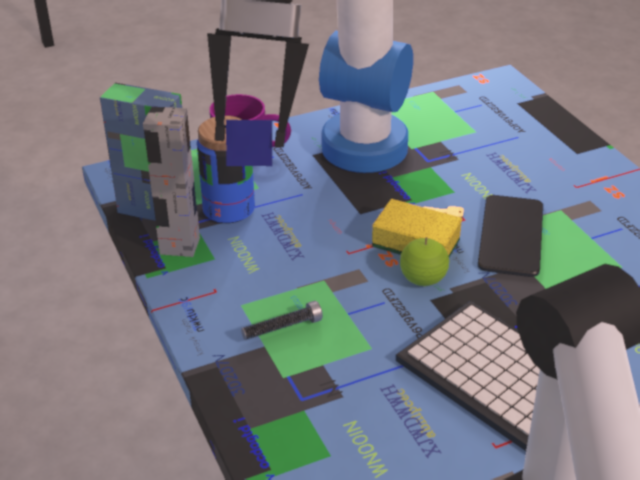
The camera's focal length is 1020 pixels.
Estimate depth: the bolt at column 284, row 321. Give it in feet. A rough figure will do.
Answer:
4 feet
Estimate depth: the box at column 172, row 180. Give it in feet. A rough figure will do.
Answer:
4 feet
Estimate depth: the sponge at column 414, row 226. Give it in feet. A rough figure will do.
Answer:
4 feet
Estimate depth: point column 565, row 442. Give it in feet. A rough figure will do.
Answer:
2 feet
